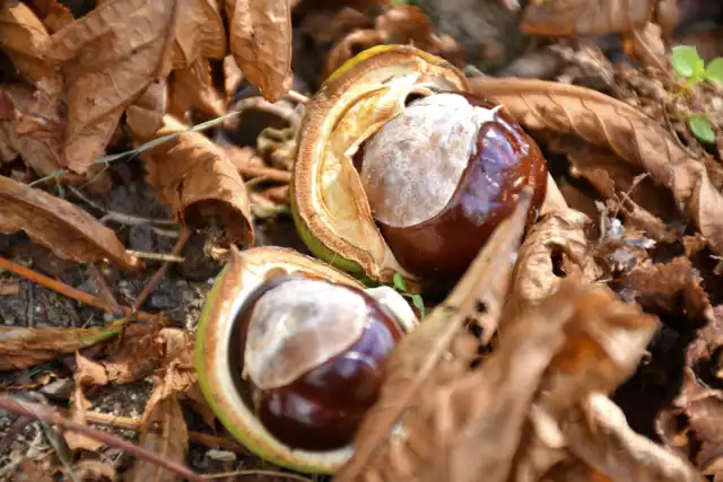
the twig at pixel (141, 147) depth estimate - 223 mm
the dry brown leaf at pixel (199, 182) to the twig at pixel (141, 147) dist - 16 mm
grip width for the twig at pixel (141, 147) - 1 mm
width of the split chestnut husk at pixel (407, 167) in scene - 49 mm
the brown chestnut seed at pixel (447, 178) grip opening - 35 mm
3D dist the split chestnut husk at pixel (407, 167) to the brown chestnut seed at pixel (447, 178) - 9 mm
